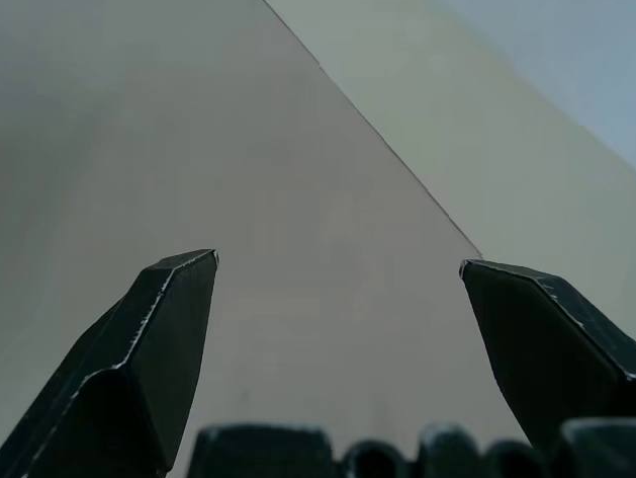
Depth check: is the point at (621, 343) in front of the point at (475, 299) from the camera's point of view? yes
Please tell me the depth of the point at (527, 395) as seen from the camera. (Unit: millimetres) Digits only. 76
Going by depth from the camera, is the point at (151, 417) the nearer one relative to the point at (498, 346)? yes
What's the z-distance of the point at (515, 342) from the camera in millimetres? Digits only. 79
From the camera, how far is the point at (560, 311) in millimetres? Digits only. 66
